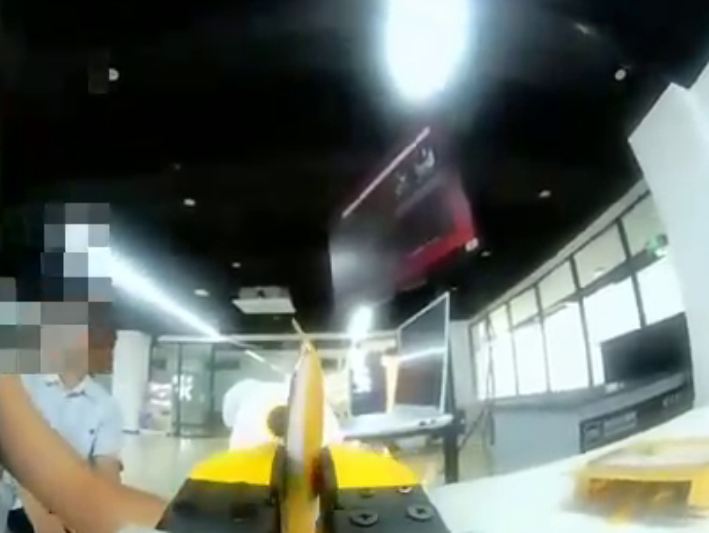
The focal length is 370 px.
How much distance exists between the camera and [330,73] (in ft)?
7.024

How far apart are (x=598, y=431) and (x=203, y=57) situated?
11.380 ft

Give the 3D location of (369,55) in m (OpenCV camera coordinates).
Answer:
(0.124, -1.299, 2.049)

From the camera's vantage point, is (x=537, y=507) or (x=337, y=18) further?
(x=337, y=18)

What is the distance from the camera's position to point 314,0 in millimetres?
1667

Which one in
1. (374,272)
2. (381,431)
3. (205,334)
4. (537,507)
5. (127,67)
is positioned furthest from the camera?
(205,334)

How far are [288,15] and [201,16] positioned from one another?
19.35 inches

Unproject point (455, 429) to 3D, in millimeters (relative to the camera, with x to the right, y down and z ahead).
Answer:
(249, 384, 808)

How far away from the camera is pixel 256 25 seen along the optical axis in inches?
69.02

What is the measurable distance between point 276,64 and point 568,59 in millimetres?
2087

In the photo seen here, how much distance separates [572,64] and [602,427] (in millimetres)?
2547

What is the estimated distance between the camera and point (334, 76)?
7.119 feet

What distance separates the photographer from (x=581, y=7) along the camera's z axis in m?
1.677

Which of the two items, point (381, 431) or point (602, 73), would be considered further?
point (602, 73)

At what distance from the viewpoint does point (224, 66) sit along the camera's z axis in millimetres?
1964

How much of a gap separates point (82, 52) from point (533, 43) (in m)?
2.921

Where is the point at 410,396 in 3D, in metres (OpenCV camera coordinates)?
(0.149, 0.334, 0.922)

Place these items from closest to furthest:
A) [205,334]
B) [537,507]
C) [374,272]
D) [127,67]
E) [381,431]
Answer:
[537,507] < [381,431] < [374,272] < [127,67] < [205,334]

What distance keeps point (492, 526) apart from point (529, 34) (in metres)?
2.631

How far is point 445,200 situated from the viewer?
798 mm

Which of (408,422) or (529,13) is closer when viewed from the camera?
(408,422)

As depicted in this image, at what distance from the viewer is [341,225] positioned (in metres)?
1.315

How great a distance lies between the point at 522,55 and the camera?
6.891ft
